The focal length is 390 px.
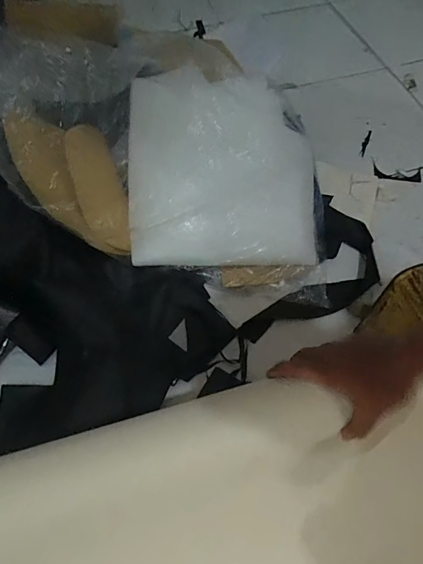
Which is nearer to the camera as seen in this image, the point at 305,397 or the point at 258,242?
the point at 305,397

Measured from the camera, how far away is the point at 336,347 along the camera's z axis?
46.9cm

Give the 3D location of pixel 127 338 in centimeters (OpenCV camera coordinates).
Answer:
(-14.9, 9.9, 69.5)

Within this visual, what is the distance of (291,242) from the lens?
2.482 ft

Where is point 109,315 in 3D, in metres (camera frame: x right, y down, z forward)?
(-0.182, 0.059, 0.700)

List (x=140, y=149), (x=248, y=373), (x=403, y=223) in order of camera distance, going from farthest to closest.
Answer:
1. (x=403, y=223)
2. (x=248, y=373)
3. (x=140, y=149)

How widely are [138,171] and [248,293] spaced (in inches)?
12.36

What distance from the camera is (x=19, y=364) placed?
68.2 cm

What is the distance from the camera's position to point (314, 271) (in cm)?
79.1

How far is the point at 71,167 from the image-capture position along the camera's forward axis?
70.5cm

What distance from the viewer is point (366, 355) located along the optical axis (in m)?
0.454

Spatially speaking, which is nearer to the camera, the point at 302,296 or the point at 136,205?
the point at 136,205

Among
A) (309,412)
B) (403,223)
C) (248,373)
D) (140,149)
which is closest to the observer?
(309,412)

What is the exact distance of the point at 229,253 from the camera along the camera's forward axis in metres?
0.743

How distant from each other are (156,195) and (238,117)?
0.672 ft

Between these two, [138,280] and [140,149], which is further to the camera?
[138,280]

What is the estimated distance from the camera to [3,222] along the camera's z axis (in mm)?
631

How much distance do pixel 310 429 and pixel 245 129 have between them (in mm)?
510

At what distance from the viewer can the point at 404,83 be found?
1.106 metres

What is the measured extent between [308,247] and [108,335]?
1.362ft

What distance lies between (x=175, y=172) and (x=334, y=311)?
16.03 inches

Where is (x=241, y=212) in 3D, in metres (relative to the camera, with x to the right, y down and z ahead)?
(0.055, -0.126, 0.707)

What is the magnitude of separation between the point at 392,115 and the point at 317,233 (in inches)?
19.27
